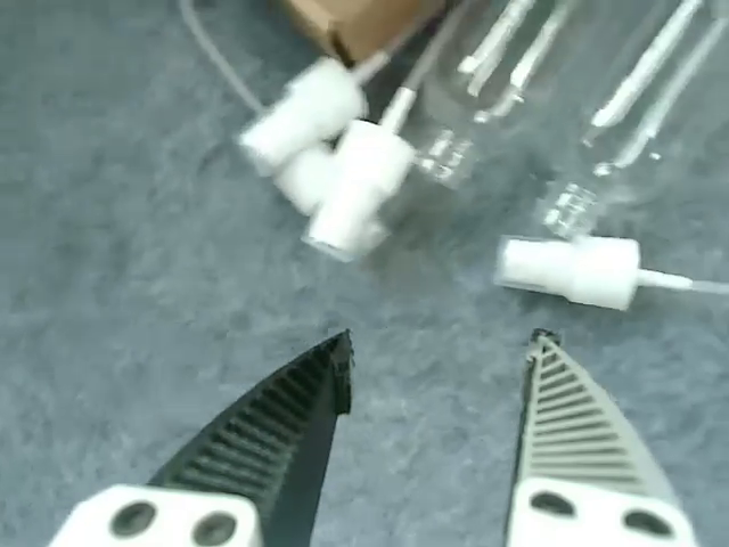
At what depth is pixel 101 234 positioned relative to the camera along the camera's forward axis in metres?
0.22

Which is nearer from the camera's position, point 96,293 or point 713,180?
point 713,180

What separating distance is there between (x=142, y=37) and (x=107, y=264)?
0.10 m

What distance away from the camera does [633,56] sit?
17.7 centimetres

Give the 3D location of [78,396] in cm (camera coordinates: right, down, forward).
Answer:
(-12.3, 5.3, 22.1)

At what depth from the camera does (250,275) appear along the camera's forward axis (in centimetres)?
20.5

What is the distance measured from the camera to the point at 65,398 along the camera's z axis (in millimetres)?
223

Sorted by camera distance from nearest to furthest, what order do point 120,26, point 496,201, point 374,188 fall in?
point 374,188, point 496,201, point 120,26

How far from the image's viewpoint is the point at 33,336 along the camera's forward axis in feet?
0.74

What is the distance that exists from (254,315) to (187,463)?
0.12 meters

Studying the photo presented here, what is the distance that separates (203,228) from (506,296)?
0.399 ft

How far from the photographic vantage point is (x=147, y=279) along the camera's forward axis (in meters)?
0.21

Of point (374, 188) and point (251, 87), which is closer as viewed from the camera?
point (374, 188)

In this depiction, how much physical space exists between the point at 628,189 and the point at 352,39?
106 mm

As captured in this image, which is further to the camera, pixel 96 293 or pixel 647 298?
pixel 96 293

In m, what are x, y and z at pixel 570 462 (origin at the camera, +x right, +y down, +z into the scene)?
(0.034, 0.031, 0.086)

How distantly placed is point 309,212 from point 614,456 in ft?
0.42

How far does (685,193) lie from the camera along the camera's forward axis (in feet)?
0.57

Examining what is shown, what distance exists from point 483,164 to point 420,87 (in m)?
0.04

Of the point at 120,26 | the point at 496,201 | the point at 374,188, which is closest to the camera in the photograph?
the point at 374,188

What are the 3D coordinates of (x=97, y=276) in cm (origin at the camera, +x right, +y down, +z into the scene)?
(-11.2, 0.1, 21.8)

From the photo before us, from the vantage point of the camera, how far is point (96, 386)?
220 millimetres

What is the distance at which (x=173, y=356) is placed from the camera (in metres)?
0.21
